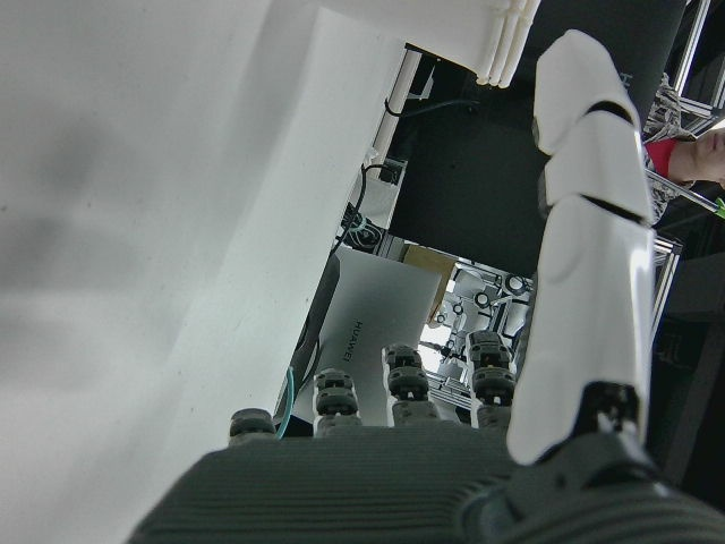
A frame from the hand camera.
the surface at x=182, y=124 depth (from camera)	21.0 cm
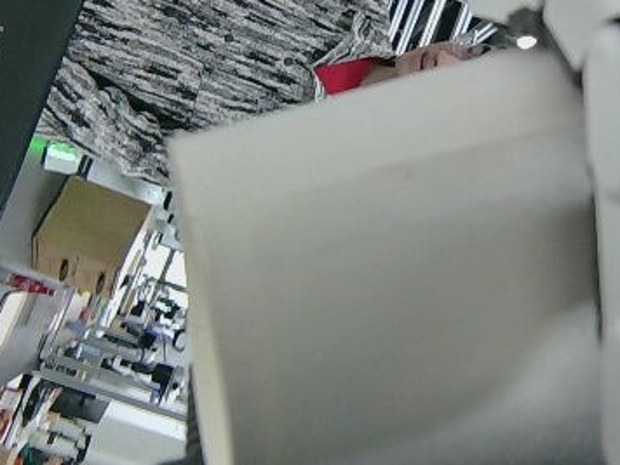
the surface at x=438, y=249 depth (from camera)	9.4 cm
